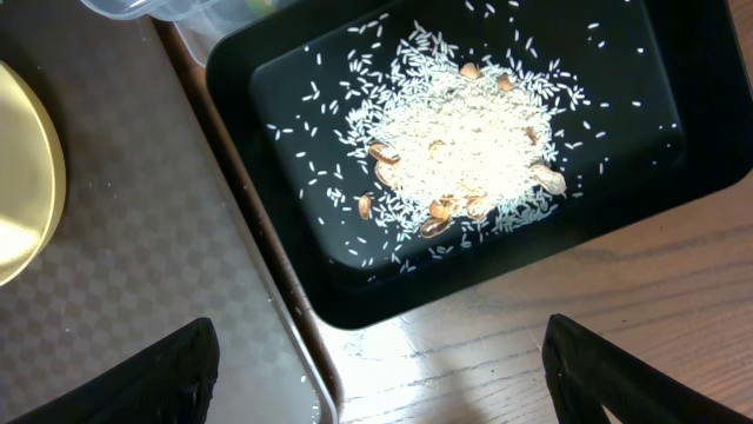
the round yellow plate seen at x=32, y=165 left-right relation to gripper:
left
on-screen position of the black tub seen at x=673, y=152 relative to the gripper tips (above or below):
above
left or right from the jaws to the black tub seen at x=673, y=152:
right
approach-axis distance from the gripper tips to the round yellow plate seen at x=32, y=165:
7.2 in
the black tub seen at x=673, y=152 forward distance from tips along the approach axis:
6.7 in
